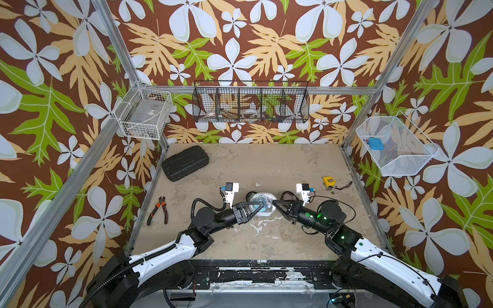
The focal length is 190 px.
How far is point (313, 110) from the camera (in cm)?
106.6
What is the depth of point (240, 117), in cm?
99.2
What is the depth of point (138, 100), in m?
0.912
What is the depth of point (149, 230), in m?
0.892
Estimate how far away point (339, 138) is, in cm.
123.6
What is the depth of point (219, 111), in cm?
100.4
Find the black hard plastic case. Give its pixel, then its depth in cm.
(174, 167), 104.3 cm
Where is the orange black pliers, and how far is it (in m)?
(161, 199), 0.976 m
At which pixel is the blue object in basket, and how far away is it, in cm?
(376, 143), 87.0 cm
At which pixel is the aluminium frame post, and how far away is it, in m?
(138, 81), 0.904 m
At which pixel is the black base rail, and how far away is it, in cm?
(322, 275), 76.6 cm
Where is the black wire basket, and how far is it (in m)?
(278, 102), 0.992 m
